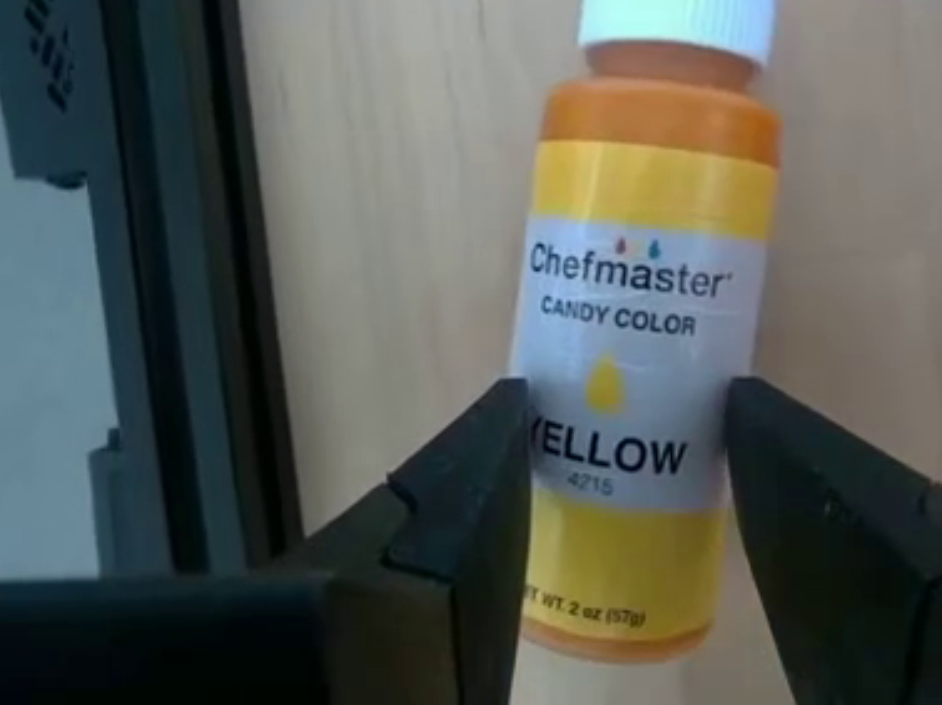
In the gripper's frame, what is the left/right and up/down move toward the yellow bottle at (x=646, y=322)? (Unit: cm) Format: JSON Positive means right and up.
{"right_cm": 0.1, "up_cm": 1.8}
